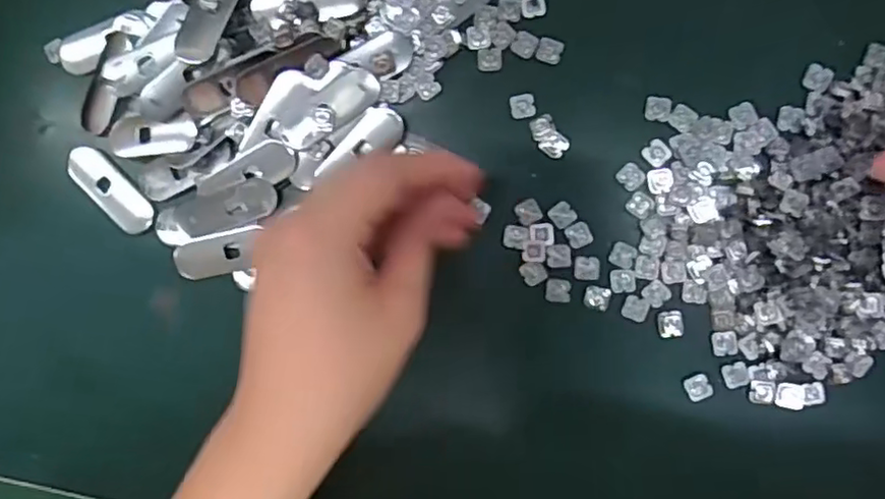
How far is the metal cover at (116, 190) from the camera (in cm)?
31.6
